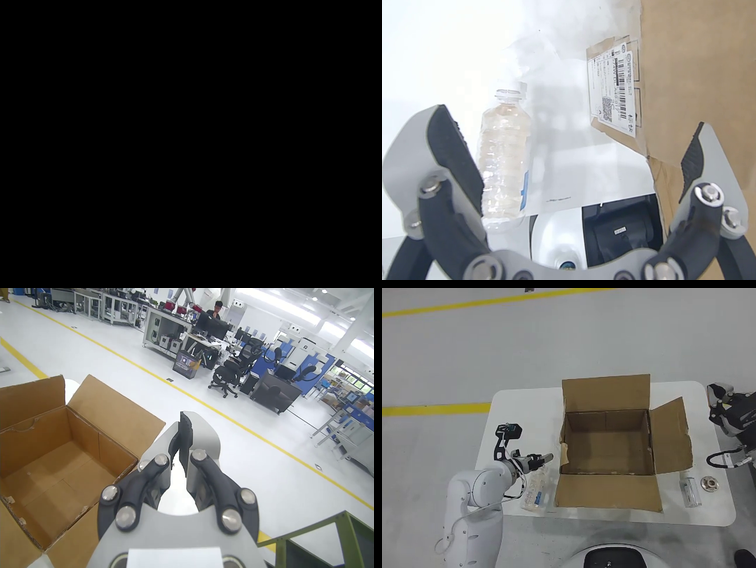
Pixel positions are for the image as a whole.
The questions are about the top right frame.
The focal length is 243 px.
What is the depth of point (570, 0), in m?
0.318
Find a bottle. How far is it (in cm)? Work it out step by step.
Location: (505, 153)
Opposite edges: (478, 151), (529, 153)
Span in pixels = sqrt((529 - 478)^2 + (153 - 151)^2) = 51 px
True span: about 6.5 cm
Distance from the camera = focal length * true span / span in pixels = 243 * 6.5 / 51 = 31.0 cm
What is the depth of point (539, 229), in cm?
70.2
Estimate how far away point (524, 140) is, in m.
0.299
